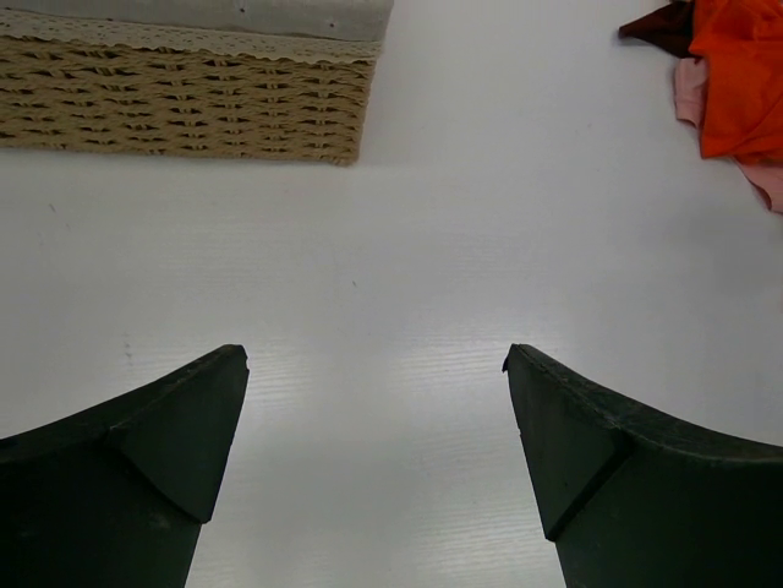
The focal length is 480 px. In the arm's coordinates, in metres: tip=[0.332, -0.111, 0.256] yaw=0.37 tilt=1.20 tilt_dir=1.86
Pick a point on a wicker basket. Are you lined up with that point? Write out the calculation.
Wicker basket: pixel (71, 94)
Going straight down, the gripper lands at: (326, 410)
Offset right in the image ≈ -0.184 m
Offset up in the image ≈ 0.198 m
Image right, in the arm's axes = (cos(yaw), sin(yaw)) = (cos(0.37), sin(0.37)) = (0.932, 0.362)
Image up, in the arm's axes = (-sin(yaw), cos(yaw)) = (-0.362, 0.932)
Move = offset right · image right + offset up · image up = -0.184 · (0.932, 0.362) + 0.198 · (-0.362, 0.932) = (-0.243, 0.118) m
Target = tip + move = (0.332, -0.111) + (-0.243, 0.118) = (0.089, 0.007) m
Length of the move = √((-0.243)² + 0.118²) = 0.270 m
Lined up (within 0.02 m)? 0.270 ≥ 0.02, so no
